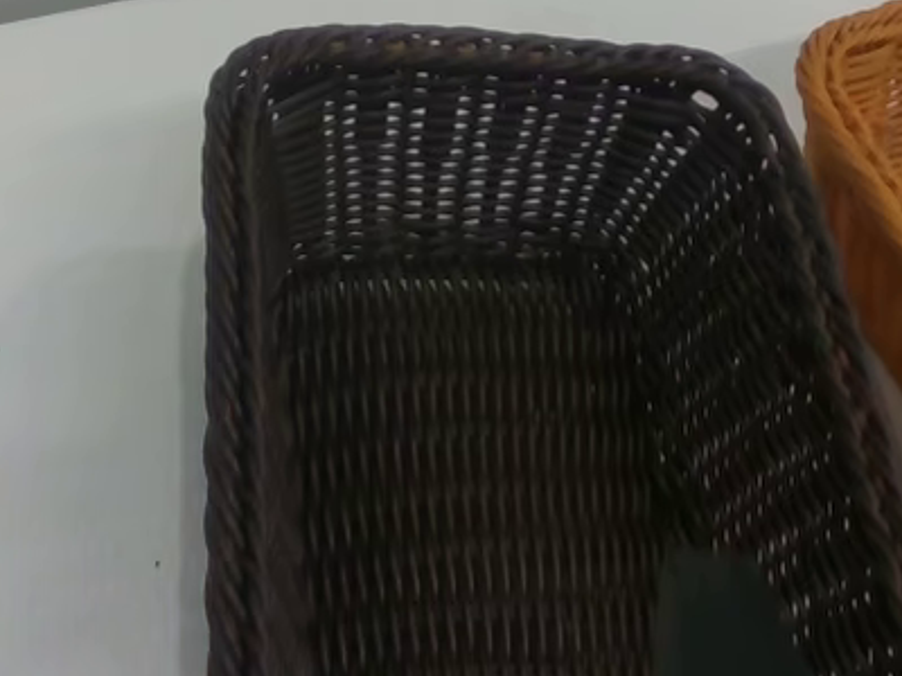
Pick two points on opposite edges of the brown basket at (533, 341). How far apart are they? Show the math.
Physical span ≈ 20.1 cm
Opposite edges: (206, 449), (887, 445)
Span in the image = sqrt((887 - 206)^2 + (449 - 445)^2) = 681 px
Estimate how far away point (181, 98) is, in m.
0.59
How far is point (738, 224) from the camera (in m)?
0.49
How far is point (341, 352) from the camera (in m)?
0.52
